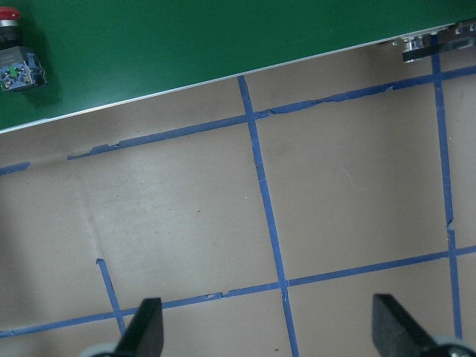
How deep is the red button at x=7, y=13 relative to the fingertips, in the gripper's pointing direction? 209 mm
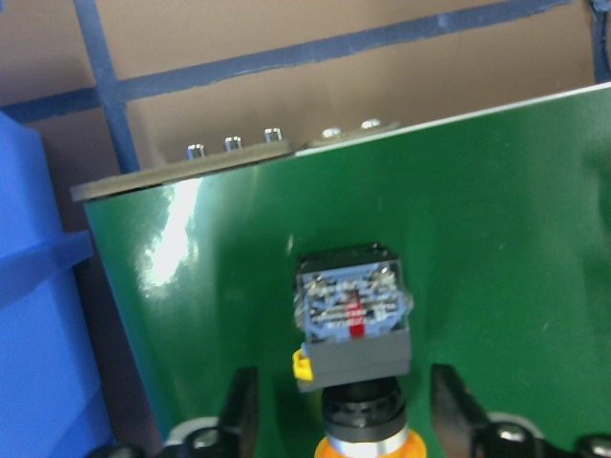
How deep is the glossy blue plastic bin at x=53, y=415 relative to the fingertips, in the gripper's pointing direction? 20 mm
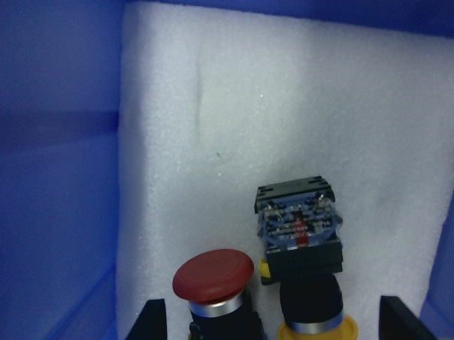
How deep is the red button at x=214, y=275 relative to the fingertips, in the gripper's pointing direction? 18 mm
